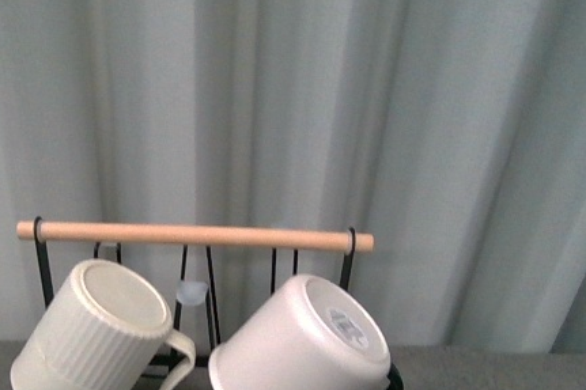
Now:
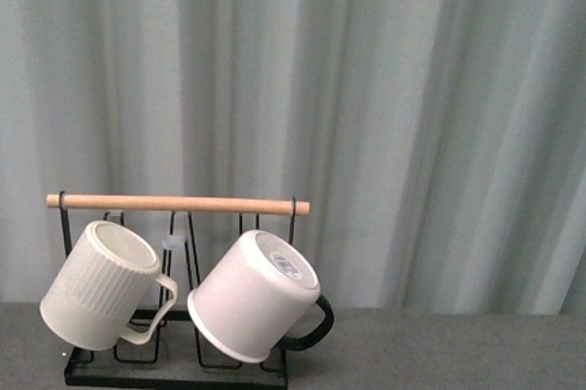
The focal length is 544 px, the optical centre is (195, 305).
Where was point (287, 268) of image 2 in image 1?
[349, 331]
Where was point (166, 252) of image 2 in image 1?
[180, 305]
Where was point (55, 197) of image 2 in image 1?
[28, 226]
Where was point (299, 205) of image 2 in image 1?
[360, 240]
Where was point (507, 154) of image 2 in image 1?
out of view
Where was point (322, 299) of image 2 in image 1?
[392, 370]
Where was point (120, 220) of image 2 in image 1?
[116, 254]
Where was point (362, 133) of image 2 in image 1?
[422, 135]
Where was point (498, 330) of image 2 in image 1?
[578, 377]
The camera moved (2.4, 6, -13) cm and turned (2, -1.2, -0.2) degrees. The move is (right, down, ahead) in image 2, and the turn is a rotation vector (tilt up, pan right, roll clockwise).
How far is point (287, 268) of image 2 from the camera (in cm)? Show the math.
Match in image 1: (349, 331)
Lens distortion: small
With the camera's turn undone = (349, 331) rotated by (-2, 1.2, 0.2) degrees = (362, 351)
Shift in y = 351 − 268 = 83 px
Pixels from centre = 351 − 305 = 46 px
Depth = (focal length × move down − pixels from centre × move ahead) ÷ shift = (544 × 6 − 46 × (-13)) ÷ 83 = (3264 − (-598)) ÷ 83 = 3862 ÷ 83 = 46.5 cm
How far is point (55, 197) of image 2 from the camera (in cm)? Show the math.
Match in image 1: (28, 226)
Lens distortion: small
With the camera's turn undone = (28, 226) rotated by (-2, 1.2, 0.2) degrees = (41, 245)
Shift in y = 245 − 197 = 48 px
Pixels from centre = 245 − 305 = -60 px
Depth = (focal length × move down − pixels from centre × move ahead) ÷ shift = (544 × 6 − (-60) × (-13)) ÷ 48 = (3264 − 780) ÷ 48 = 2484 ÷ 48 = 51.8 cm
